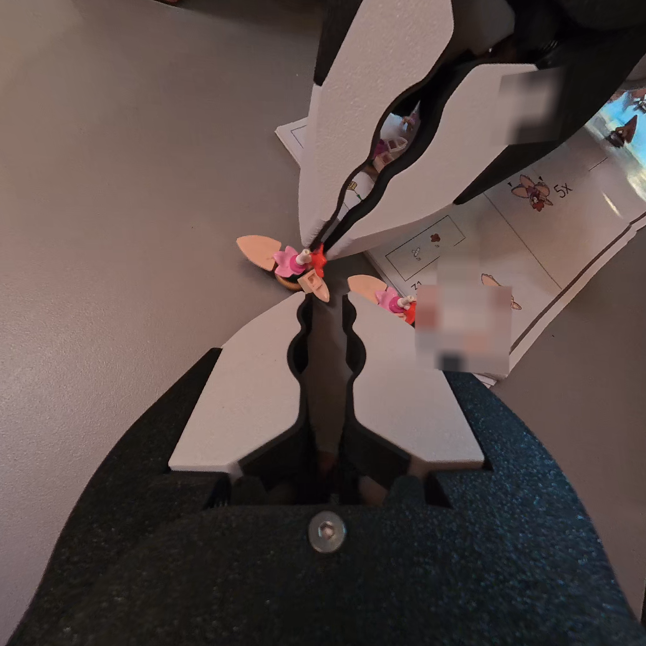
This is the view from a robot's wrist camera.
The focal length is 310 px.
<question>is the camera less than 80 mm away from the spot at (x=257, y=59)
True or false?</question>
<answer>False.</answer>
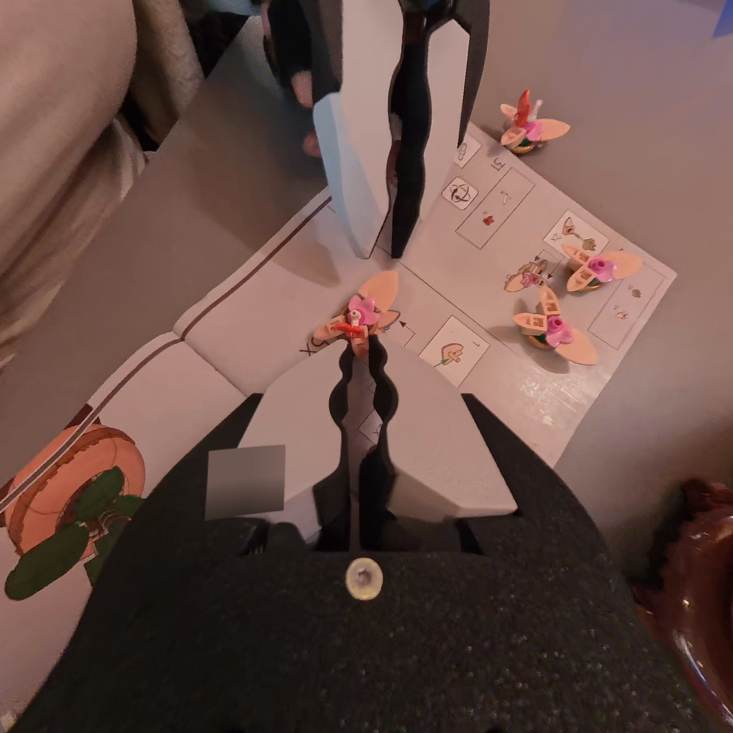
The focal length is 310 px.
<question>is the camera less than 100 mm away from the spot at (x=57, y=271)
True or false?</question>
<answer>False.</answer>
